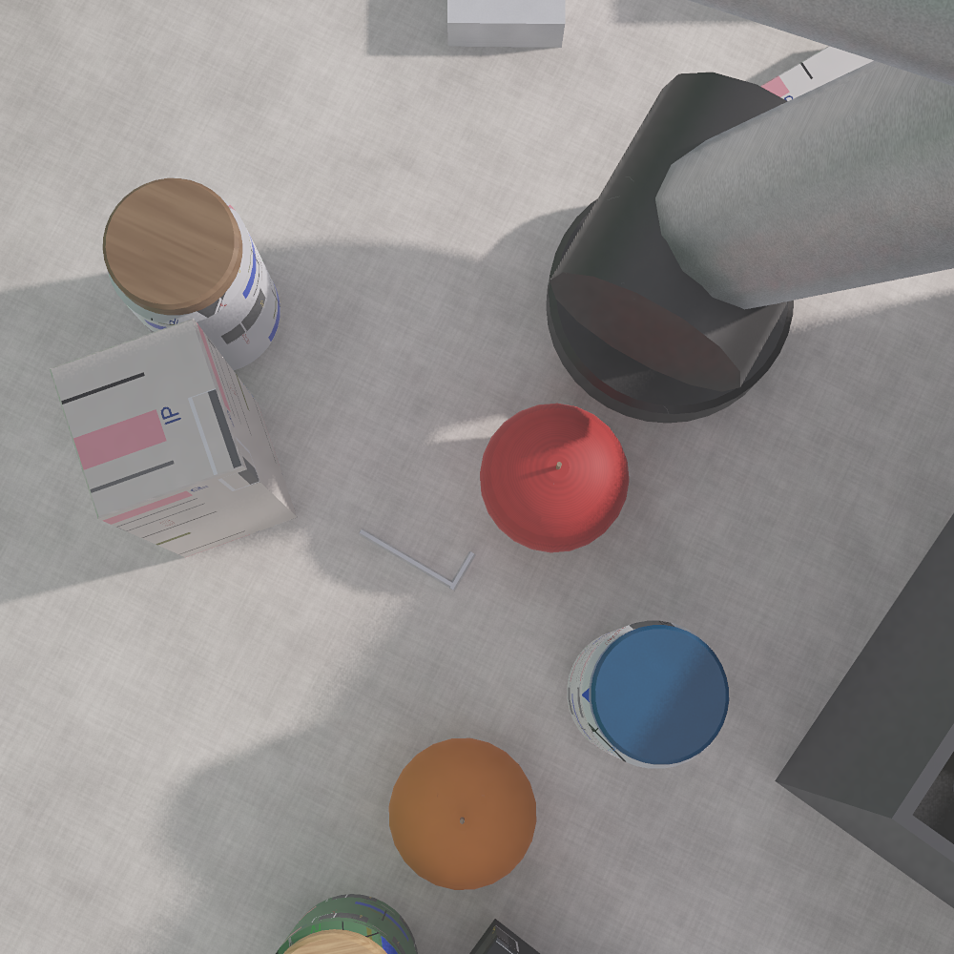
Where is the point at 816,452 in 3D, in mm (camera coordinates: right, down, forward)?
(197, -14, 808)

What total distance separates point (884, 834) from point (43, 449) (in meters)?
0.503

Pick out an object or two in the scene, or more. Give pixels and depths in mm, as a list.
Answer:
- jar (192, 267): 683 mm

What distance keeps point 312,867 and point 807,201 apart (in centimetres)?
46.2

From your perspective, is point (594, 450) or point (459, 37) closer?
point (594, 450)

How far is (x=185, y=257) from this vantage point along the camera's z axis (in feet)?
2.242

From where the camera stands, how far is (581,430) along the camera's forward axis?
0.738m

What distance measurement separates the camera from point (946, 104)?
0.431 metres

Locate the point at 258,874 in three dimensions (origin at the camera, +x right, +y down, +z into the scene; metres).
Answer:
(-0.122, 0.221, 0.772)

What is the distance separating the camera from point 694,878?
772 millimetres

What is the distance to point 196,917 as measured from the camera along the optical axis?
2.520 ft

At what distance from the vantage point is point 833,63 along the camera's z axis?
81.6 cm

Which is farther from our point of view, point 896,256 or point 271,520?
point 271,520

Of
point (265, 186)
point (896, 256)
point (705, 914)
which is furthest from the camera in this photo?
point (265, 186)

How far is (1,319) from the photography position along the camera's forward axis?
0.818 m

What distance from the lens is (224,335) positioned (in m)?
0.738

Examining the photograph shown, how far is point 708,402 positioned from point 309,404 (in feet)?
0.753

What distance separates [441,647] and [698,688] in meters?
0.185
